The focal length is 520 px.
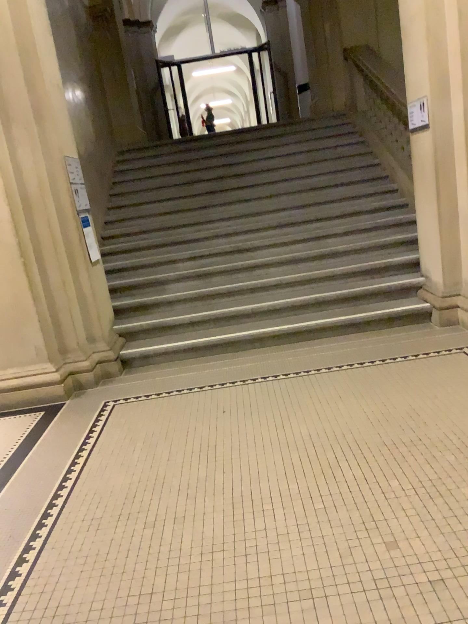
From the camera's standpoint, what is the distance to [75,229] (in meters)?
4.22

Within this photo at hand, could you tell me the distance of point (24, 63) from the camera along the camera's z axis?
3.81 meters

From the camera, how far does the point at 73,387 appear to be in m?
4.11

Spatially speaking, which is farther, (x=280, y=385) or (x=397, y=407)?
(x=280, y=385)

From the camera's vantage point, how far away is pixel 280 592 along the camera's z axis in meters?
1.80

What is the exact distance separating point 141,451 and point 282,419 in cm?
84

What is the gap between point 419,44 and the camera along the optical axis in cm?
411

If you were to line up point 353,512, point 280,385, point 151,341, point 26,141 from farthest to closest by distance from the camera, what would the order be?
1. point 151,341
2. point 26,141
3. point 280,385
4. point 353,512

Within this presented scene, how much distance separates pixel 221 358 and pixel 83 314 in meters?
1.21

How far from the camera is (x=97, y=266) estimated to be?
455cm

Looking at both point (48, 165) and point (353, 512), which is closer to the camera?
point (353, 512)

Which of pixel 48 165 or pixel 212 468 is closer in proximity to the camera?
pixel 212 468

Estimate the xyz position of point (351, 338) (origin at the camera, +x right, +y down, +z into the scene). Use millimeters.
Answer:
(980, 279, 4305)

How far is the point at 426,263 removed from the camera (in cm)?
453

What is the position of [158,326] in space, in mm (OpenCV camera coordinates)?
(-678, 196, 4727)

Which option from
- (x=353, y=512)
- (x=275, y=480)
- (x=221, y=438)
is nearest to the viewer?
(x=353, y=512)

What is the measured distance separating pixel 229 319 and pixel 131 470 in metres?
2.20

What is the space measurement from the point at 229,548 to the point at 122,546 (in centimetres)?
47

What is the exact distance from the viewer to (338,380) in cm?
355

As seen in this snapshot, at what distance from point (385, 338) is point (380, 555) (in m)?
2.44

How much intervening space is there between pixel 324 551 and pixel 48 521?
1289 mm

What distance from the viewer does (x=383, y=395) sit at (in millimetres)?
3180

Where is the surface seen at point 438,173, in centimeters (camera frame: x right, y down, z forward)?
(162, -104, 409)
